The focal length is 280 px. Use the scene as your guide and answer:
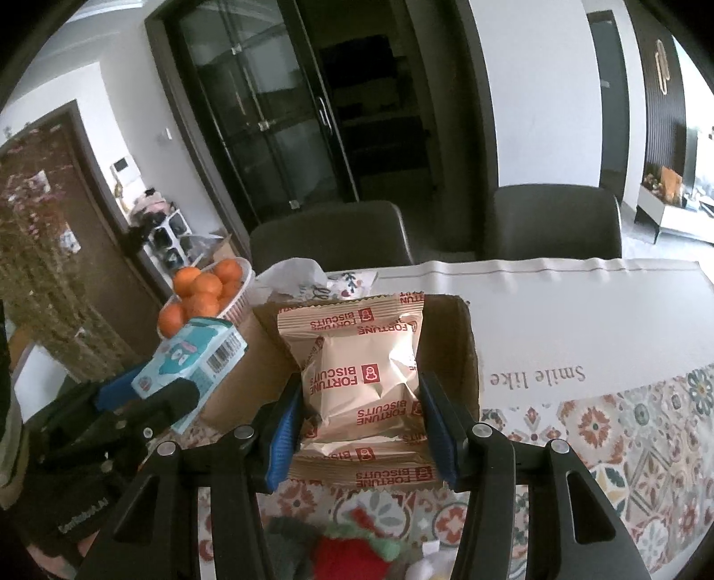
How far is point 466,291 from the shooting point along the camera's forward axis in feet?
1.46

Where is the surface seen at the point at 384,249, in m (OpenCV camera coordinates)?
(0.047, -0.115, 0.539)

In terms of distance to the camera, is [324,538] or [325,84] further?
[325,84]

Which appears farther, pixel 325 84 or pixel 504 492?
pixel 325 84

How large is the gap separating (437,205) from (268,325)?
1.42 meters

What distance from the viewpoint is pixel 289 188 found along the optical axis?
1423 mm

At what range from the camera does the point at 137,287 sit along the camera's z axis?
1.51 m

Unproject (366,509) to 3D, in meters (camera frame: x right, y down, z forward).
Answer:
(0.006, 0.225, 0.246)

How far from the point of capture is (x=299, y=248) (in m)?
0.59

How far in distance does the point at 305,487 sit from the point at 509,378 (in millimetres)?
293

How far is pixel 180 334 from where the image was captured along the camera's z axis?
0.482ft

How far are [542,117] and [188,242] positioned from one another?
2.08 m

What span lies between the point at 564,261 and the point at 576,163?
0.98 metres

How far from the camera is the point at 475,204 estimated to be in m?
1.41

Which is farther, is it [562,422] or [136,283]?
[136,283]

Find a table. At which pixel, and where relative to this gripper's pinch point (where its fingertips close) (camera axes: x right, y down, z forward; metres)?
(580, 321), offset (0.347, -0.013, 0.203)

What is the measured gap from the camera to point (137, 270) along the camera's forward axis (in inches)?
58.40

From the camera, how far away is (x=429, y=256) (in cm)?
167.8
